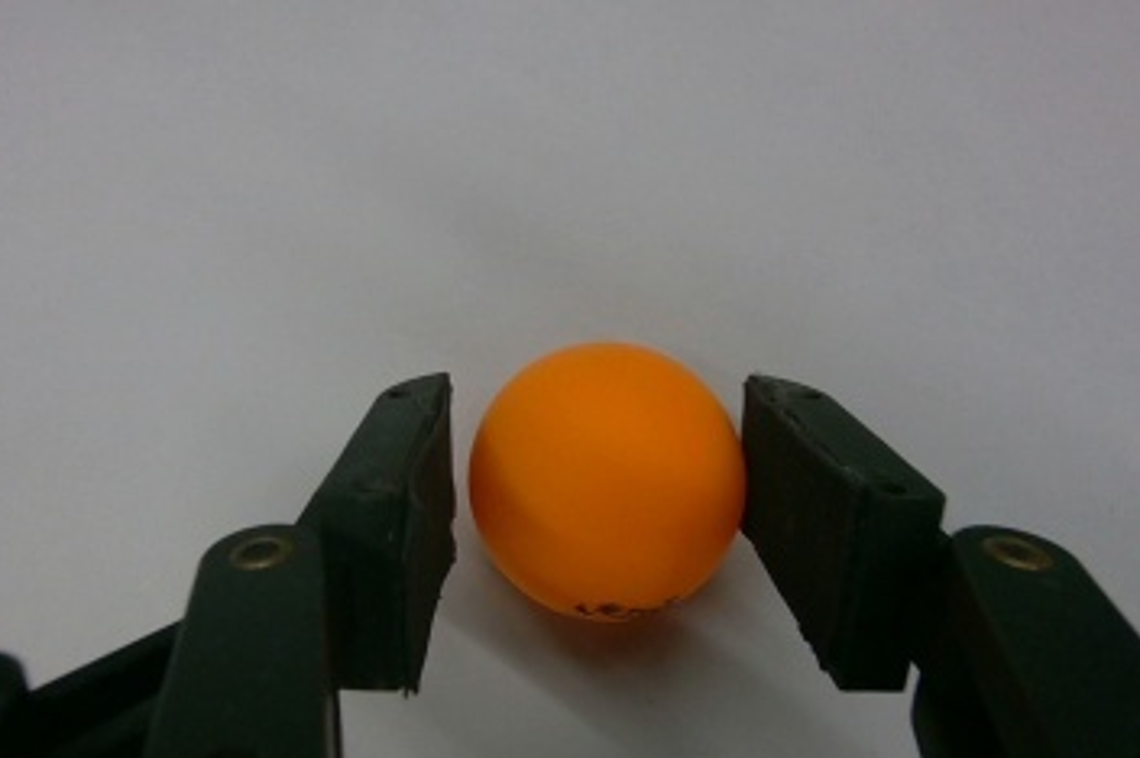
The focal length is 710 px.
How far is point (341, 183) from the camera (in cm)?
14.8
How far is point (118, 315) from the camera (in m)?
0.136
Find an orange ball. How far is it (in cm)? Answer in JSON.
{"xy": [604, 458], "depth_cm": 8.4}
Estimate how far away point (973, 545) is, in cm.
6.6
